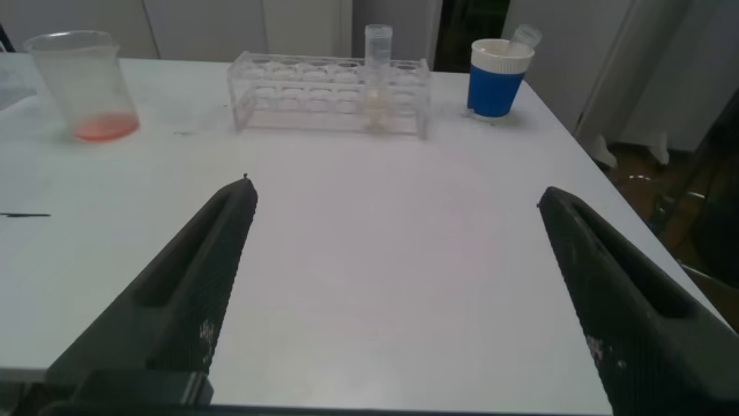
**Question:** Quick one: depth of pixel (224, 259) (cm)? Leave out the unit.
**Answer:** 10.0

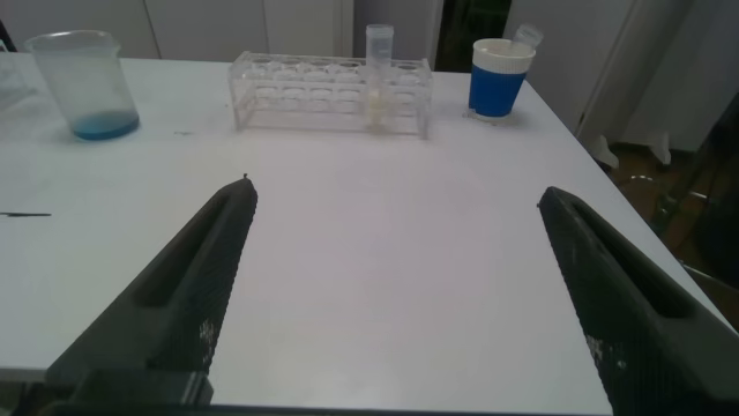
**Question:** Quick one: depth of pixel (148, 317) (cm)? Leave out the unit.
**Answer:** 7.3

